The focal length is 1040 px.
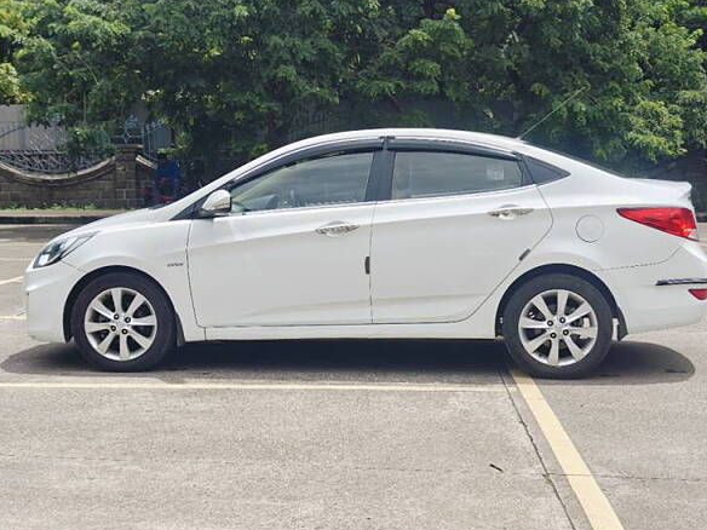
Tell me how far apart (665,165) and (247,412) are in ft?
75.8

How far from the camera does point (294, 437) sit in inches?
222

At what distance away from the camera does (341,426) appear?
585cm

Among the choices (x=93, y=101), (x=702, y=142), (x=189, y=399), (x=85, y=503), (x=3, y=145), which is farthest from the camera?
(x=3, y=145)

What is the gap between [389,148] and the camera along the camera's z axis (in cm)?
728

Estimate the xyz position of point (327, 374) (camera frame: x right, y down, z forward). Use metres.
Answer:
(-0.18, 0.76, 7.22)

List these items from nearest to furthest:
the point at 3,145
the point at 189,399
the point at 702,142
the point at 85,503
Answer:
the point at 85,503 < the point at 189,399 < the point at 702,142 < the point at 3,145

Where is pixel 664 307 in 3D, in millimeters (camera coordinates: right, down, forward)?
(2067, 286, 6939)

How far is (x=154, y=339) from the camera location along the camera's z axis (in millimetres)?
7162

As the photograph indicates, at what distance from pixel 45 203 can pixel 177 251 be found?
71.8ft

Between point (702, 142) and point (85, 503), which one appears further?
point (702, 142)

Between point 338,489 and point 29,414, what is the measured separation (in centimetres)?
230

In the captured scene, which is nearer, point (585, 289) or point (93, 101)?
point (585, 289)

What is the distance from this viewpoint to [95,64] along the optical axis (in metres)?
21.0

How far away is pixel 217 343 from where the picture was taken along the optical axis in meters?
8.36

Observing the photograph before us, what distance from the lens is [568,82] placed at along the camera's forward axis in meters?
22.7

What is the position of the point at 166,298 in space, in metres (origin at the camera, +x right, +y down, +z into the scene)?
(-1.28, 0.23, 7.17)

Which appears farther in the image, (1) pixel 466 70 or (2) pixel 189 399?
(1) pixel 466 70

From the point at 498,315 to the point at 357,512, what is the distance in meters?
2.86

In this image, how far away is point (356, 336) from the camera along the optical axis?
712cm

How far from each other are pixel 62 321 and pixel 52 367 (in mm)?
456

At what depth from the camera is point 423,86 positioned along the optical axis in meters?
21.0

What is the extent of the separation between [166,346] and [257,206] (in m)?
1.15
